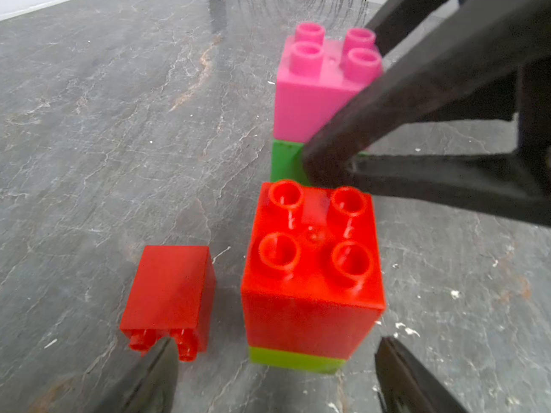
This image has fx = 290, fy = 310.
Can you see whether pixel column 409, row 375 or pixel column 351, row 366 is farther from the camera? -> pixel column 351, row 366
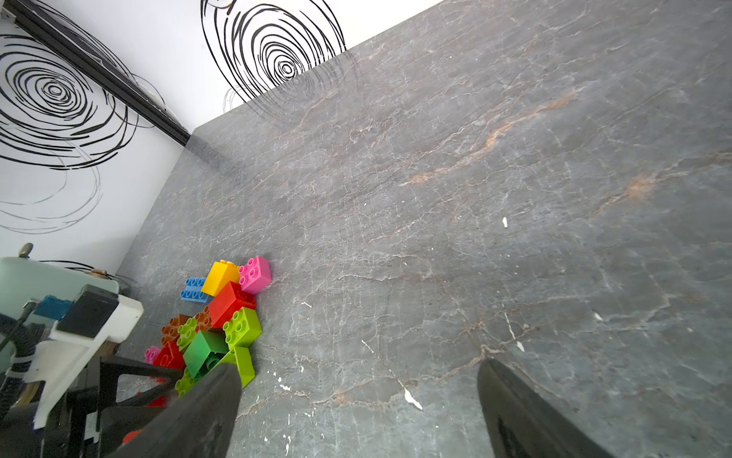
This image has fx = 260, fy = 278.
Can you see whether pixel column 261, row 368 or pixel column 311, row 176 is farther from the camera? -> pixel column 311, row 176
